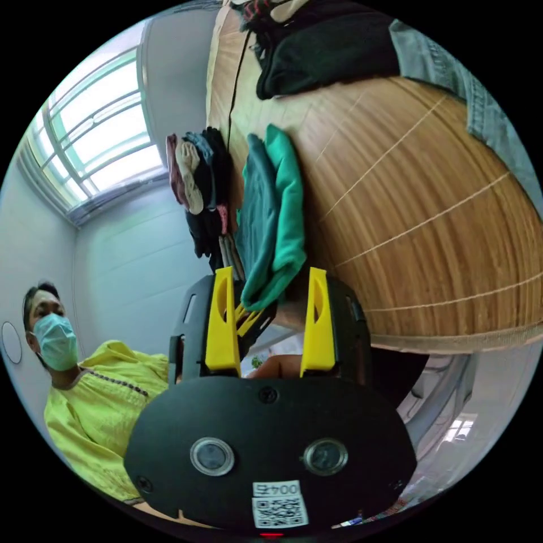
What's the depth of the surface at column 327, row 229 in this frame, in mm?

Roughly 226mm.

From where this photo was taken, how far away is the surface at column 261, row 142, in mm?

254mm.

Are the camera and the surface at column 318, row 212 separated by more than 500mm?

nope

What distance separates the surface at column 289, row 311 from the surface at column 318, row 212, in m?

0.319m

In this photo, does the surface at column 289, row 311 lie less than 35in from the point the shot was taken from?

yep

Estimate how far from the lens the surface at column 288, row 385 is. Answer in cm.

Around 4.7cm.

